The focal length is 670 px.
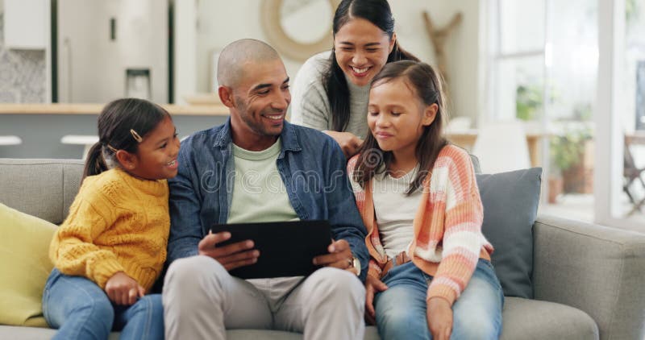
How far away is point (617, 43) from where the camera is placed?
5.13 m

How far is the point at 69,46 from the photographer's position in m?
6.01

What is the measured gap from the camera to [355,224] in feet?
6.13

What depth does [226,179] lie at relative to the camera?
189 cm

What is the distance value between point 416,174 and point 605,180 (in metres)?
3.85

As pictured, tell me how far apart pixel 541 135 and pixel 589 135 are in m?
1.15

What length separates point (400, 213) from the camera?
6.31 feet

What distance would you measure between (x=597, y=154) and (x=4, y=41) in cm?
517

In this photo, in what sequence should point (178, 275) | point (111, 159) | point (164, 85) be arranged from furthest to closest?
point (164, 85), point (111, 159), point (178, 275)

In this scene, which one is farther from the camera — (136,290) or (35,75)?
(35,75)

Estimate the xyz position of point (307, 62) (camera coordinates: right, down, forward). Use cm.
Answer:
(-5, -39, 247)

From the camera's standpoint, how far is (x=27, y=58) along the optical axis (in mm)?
6180

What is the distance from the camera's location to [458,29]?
7.27 meters

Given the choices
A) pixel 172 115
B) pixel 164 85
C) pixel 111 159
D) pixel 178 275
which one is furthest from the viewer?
pixel 164 85

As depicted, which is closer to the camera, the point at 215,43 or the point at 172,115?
the point at 172,115

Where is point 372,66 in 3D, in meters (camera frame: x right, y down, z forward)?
(0.16, -0.34, 2.23)

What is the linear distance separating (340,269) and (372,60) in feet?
2.86

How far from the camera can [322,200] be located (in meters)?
1.89

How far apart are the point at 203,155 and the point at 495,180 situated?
0.92 metres

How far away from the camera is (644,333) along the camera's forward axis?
1808 millimetres

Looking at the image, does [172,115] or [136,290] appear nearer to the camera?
[136,290]

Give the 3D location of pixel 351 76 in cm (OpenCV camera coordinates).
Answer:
(10, -32, 227)

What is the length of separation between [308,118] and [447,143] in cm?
59
